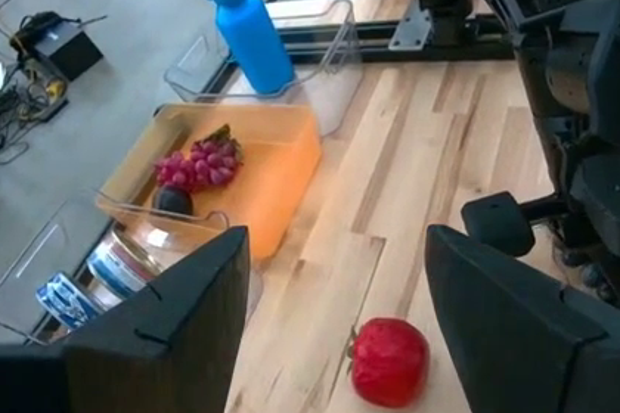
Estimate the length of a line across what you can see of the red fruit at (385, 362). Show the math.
Actual size ≈ 6.0 cm
Edge pixels: (352, 362), (428, 362)
Size in the image = 428 − 352 = 76 px
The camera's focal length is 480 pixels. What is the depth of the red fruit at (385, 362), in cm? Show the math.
Depth = focal length × actual size ÷ size in the image = 480 × 6.0 ÷ 76 = 37.9 cm
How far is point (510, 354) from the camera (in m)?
0.073
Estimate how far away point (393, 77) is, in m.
0.662
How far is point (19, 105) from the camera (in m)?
2.999
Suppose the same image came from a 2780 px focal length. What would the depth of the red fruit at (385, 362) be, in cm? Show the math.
Depth = focal length × actual size ÷ size in the image = 2780 × 6.0 ÷ 76 = 219.5 cm
